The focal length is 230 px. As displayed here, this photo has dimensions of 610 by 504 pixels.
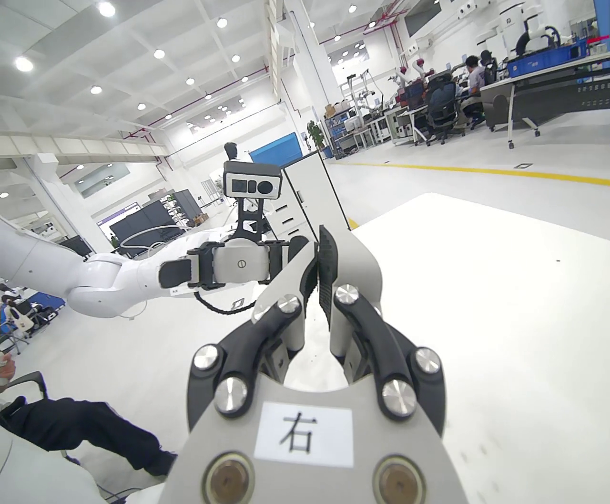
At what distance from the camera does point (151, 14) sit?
9.265 feet

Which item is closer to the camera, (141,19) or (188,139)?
(141,19)

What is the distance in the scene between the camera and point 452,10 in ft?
15.33

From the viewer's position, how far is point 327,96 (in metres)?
5.03

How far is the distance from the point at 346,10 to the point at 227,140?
14.222 feet

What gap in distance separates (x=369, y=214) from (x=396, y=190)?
600 mm

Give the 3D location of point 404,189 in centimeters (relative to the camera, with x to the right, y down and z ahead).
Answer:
(124.5, -65.8, 284.5)

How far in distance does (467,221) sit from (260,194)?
1.430ft

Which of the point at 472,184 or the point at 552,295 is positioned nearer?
the point at 552,295

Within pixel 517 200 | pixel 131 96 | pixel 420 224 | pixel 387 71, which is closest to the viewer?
pixel 420 224

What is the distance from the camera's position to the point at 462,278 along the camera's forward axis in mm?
353

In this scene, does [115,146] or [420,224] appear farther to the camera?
[115,146]

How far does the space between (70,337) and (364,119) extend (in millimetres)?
7761

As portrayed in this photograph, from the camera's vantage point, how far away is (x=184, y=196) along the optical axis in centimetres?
582.5

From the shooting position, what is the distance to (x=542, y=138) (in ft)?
7.26

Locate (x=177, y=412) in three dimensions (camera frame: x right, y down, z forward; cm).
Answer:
(-86.9, 114.1, 140.5)

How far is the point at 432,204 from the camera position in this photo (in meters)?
0.60

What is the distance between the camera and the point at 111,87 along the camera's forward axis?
3.88 meters

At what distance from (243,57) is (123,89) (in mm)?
2818

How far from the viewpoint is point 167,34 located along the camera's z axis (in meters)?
3.40

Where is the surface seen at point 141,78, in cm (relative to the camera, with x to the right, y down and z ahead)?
(-329.8, -322.5, 412.9)

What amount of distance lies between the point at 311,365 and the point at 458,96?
5.02 metres

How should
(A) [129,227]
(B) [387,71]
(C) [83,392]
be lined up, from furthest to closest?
1. (B) [387,71]
2. (A) [129,227]
3. (C) [83,392]
